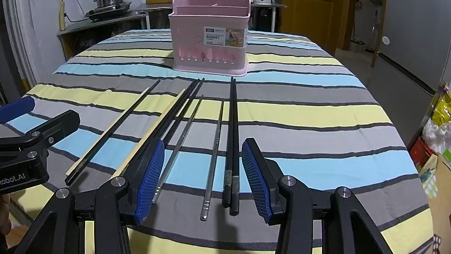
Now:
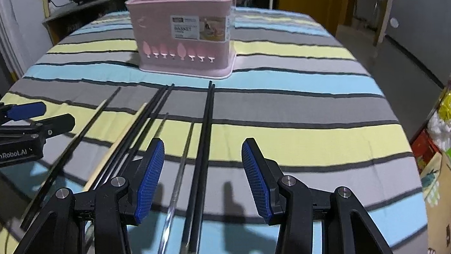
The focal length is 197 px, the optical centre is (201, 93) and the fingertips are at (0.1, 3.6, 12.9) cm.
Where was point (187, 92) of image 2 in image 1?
[215, 84]
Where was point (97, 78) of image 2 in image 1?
[136, 74]
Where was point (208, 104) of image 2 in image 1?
[232, 90]
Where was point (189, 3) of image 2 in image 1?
[218, 18]
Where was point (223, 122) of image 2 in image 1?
[245, 100]
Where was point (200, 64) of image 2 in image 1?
[224, 65]
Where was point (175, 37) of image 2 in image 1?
[206, 43]
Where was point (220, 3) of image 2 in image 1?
[240, 19]
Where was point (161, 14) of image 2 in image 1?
[195, 25]
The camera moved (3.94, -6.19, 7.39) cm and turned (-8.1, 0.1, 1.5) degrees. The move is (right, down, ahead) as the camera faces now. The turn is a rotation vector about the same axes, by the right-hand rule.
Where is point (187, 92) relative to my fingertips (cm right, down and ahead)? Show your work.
Same point in image 1: (215, 84)
Lens distortion: small
With the camera's turn undone = (215, 84) rotated by (8.1, -0.1, -1.5) degrees = (214, 55)
Disparity in y = 55 − 92 = -37 px
Pixels from centre = 55 − 93 = -38 px
Depth = (focal length × move down − pixels from centre × move ahead) ÷ disparity = (197 × (-6.19) − (-38) × 7.39) ÷ (-37) = (-1219.43 − (-280.82)) ÷ (-37) = -938.61 ÷ (-37) = 25.4 cm
Right of the camera = (x − centre x) × depth ÷ focal length = (187 − 201) × 25.4 ÷ 197 = -1.8 cm
Down from the camera = (y − centre y) × depth ÷ focal length = (92 − 93) × 25.4 ÷ 197 = -0.1 cm
From the fingertips = (right, down, depth) − fingertips = (-1.8, -0.1, 25.4) − (0.1, 3.6, 12.9) = (-1.9, -3.7, 12.5) cm
Between the fingers? no
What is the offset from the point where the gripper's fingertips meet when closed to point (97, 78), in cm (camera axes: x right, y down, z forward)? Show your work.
Same point in image 1: (136, 74)
Lens distortion: too large to triangulate
Depth ≈ 28.8 cm
Right of the camera ≈ -17.0 cm
Down from the camera ≈ -2.5 cm
From the fingertips = (right, down, depth) − fingertips = (-17.0, -2.5, 28.8) − (0.1, 3.6, 12.9) = (-17.1, -6.1, 15.9) cm
Between the fingers? no
